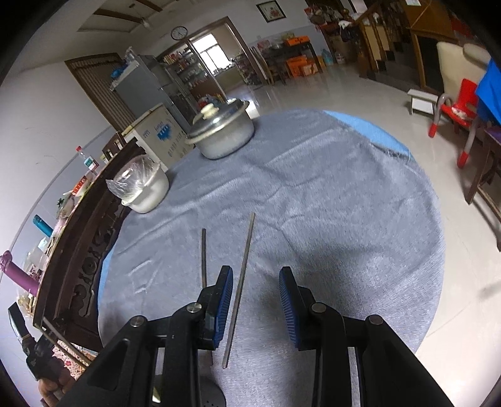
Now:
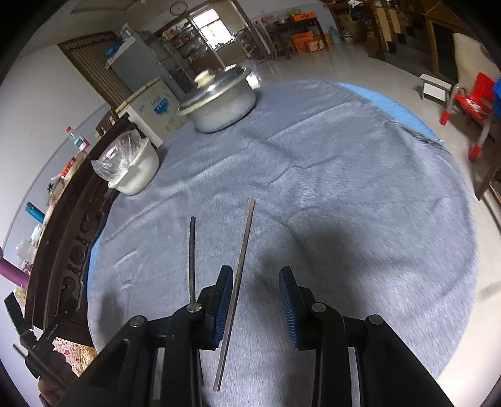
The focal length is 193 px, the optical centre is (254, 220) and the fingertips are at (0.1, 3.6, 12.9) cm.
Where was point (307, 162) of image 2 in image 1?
[296, 182]
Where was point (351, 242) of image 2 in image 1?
[329, 238]
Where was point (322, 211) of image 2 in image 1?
[307, 218]
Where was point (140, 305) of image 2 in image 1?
[154, 305]
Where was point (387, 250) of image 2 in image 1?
[358, 242]
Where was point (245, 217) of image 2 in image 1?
[248, 226]
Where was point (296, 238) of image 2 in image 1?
[287, 239]
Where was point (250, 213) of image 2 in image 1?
[251, 223]
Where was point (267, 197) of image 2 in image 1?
[264, 210]
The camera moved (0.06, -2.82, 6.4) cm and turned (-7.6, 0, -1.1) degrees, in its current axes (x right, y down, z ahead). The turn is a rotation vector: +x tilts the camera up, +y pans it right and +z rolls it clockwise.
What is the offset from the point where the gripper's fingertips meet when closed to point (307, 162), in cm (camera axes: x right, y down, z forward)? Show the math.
In image 1: (296, 182)
Lens distortion: small
With the camera's turn undone = (296, 182) rotated by (7.6, 0, 1.1) degrees = (299, 155)
Disparity in x = 299 - 307 = -8 px, too small to triangulate
Depth ≈ 25.4 cm
Right of the camera ≈ 7.5 cm
Down from the camera ≈ -8.1 cm
Offset = (right, down, depth) - fingertips = (7.5, -8.1, 25.4) - (0.1, 3.6, 12.9) = (7.4, -11.7, 12.5) cm
If I closed now, would that point be between the fingertips? no
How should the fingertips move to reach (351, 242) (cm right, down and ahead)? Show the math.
In image 1: (329, 238)
Lens distortion: small
With the camera's turn undone = (329, 238) rotated by (7.6, 0, 1.1) degrees = (329, 214)
Disparity in y = 214 - 242 = -28 px
Pixels from centre = 214 - 220 = -6 px
Depth = (focal length × move down - pixels from centre × move ahead) / disparity = (193 × (-2.82) - (-6) × 6.4) / (-28) = (-544.26 - (-38.4)) / (-28) = -505.86 / (-28) = 18.1 cm
Right of the camera ≈ 10.1 cm
Down from the camera ≈ 2.2 cm
Offset = (right, down, depth) - fingertips = (10.1, 2.2, 18.1) - (0.1, 3.6, 12.9) = (10.0, -1.4, 5.2) cm
If I closed now, would that point be between the fingertips? no
